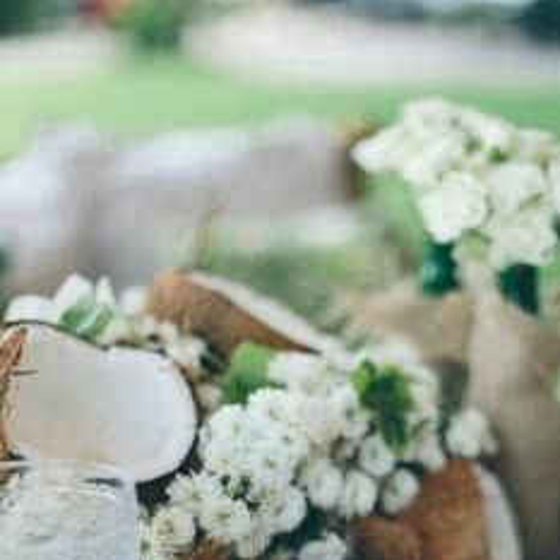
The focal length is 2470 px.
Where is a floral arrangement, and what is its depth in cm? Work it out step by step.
Pixel: (311, 460)
Opposite edges: (143, 539), (441, 395)
Span in pixels = √((441 − 143)² + (539 − 395)²) = 331 px
Physical span ≈ 16.1 cm
Depth = focal length × physical span ÷ span in pixels = 2470 × 16.1 ÷ 331 = 120.1 cm
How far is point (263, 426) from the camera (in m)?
1.17
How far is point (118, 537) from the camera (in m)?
1.02
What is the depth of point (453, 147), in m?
1.34
